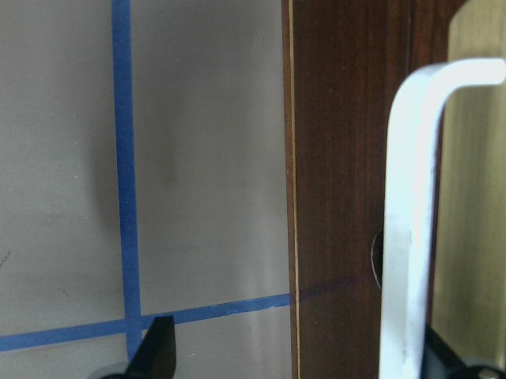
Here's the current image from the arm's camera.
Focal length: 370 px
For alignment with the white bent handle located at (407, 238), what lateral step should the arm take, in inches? 1.6 in to the right, approximately.
